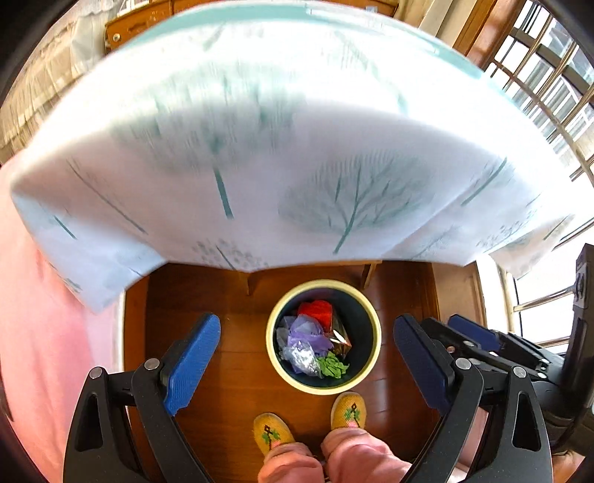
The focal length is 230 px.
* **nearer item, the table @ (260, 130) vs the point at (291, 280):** the table @ (260, 130)
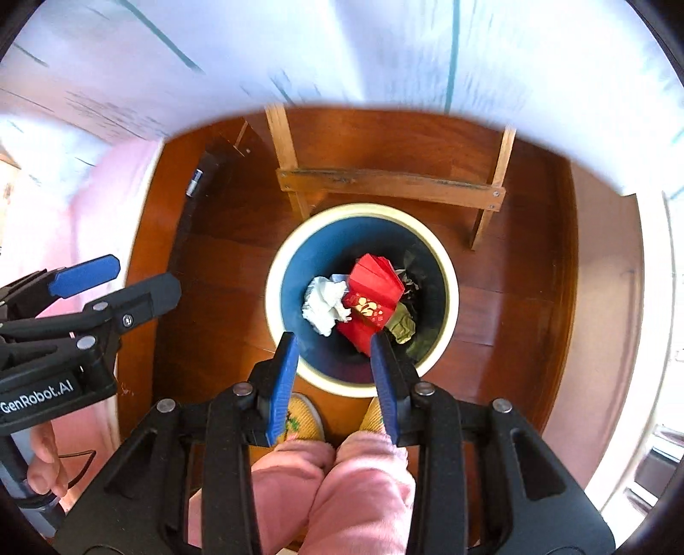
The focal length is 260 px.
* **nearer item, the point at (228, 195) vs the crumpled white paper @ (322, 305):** the crumpled white paper @ (322, 305)
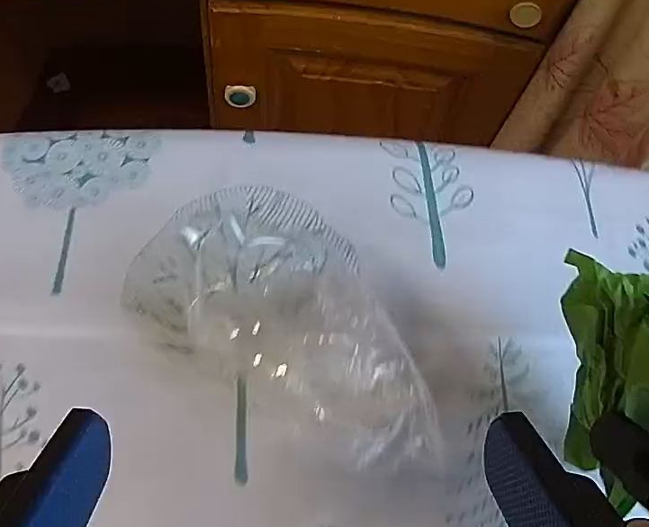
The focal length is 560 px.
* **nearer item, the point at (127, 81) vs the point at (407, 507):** the point at (407, 507)
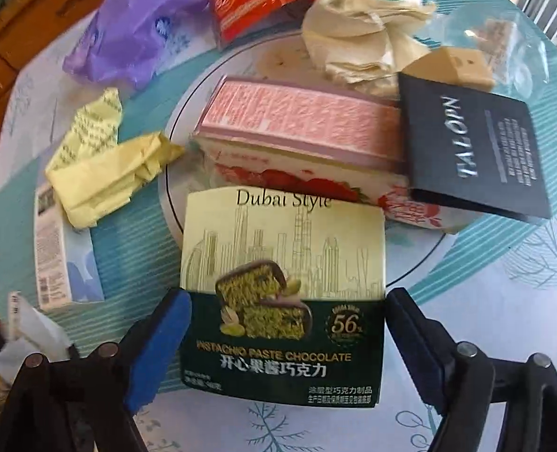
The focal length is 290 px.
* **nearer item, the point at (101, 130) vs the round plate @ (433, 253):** the round plate @ (433, 253)
